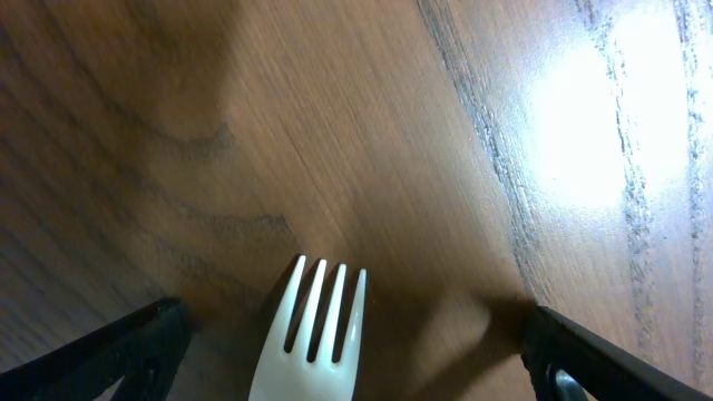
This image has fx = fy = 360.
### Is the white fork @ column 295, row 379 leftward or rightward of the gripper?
left

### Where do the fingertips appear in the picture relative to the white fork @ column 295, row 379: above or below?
above

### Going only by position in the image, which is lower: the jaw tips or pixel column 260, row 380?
pixel column 260, row 380

